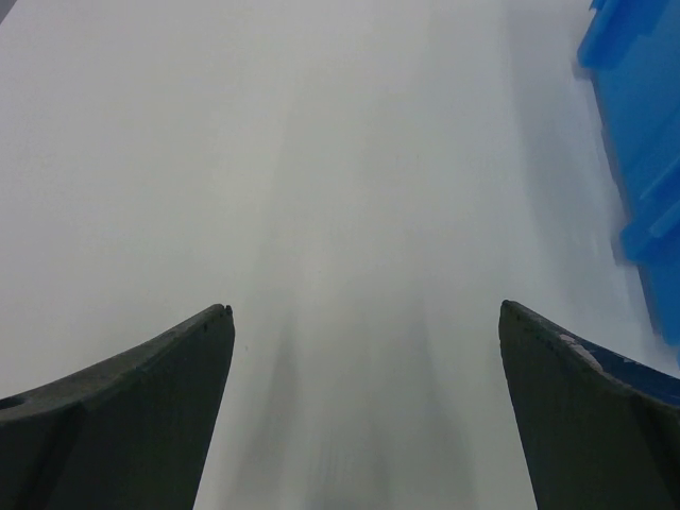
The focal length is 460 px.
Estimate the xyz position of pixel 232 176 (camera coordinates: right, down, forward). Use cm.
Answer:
(-5.9, -4.3, 25.7)

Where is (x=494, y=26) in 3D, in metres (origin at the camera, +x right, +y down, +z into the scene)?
(0.107, -0.159, 0.310)

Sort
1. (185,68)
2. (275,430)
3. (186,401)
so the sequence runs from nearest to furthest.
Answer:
(186,401) → (275,430) → (185,68)

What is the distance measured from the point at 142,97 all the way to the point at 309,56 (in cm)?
10.8

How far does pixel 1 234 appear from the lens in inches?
9.70

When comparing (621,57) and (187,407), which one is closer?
(187,407)

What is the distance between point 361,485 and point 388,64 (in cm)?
24.6

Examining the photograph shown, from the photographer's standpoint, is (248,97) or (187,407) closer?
(187,407)

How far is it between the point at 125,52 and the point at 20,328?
19.4cm

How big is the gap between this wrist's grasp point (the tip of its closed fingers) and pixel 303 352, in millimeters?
66

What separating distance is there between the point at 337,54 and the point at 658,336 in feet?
0.81

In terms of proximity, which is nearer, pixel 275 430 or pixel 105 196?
pixel 275 430

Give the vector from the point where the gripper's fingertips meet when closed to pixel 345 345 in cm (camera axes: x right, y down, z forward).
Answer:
(-0.5, 2.2, 5.7)

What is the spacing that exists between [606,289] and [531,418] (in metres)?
0.12

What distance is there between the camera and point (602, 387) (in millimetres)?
81

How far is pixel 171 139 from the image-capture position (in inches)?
10.76

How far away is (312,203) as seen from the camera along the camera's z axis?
0.24 m

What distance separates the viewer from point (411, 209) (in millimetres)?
240

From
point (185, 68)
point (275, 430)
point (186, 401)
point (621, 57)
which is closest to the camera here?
point (186, 401)

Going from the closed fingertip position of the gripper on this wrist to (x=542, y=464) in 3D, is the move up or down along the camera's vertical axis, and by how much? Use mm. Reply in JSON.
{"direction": "down", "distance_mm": 33}

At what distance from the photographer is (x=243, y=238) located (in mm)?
237

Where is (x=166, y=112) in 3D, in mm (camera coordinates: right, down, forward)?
(-105, -87, 285)

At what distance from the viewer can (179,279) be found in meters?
0.23

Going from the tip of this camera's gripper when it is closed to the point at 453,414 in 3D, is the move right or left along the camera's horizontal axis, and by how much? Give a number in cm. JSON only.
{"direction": "right", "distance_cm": 3.9}

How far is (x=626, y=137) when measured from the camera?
23.2 cm

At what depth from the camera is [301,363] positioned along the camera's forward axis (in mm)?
203

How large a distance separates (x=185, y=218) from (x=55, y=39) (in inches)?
7.41
